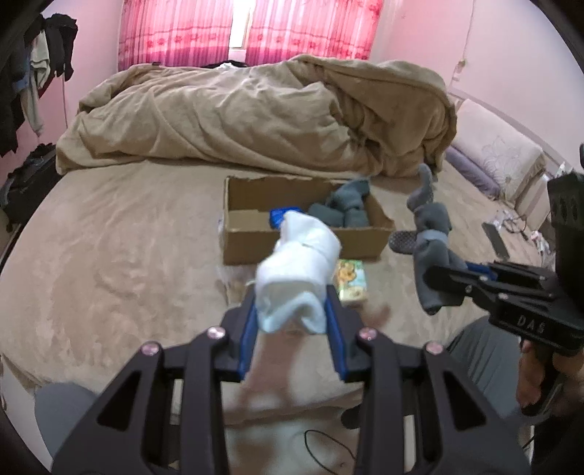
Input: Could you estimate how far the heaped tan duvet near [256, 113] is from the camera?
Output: Roughly 45.2 centimeters from the viewpoint.
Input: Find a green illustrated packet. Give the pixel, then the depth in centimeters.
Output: [350, 281], 29.4 centimeters
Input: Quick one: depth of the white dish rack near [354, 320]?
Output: I can't spot any white dish rack.
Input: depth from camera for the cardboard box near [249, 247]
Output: It's about 27.7 centimeters away.
